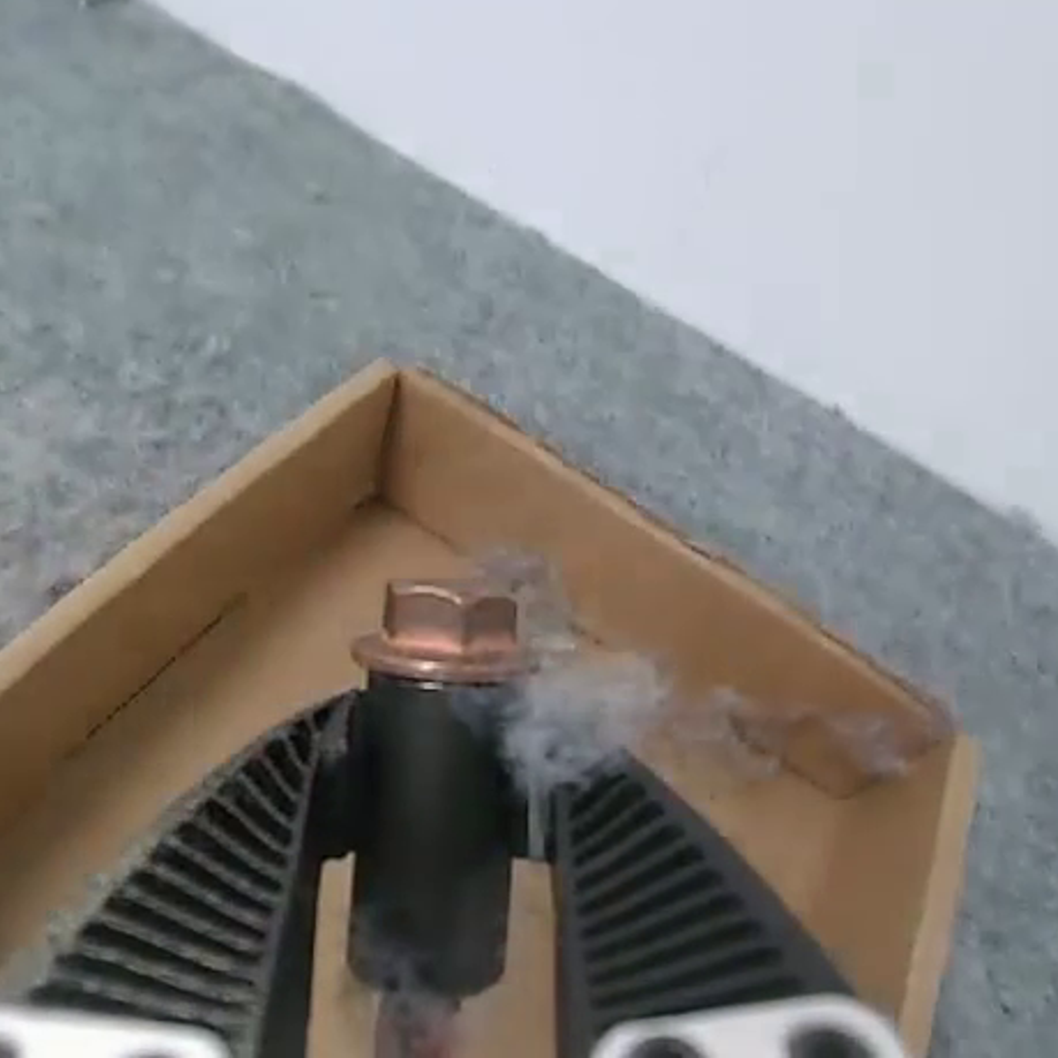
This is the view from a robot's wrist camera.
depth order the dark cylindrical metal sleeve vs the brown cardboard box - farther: the brown cardboard box
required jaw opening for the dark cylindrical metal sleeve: 1.7 cm
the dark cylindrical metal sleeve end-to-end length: 3.6 cm
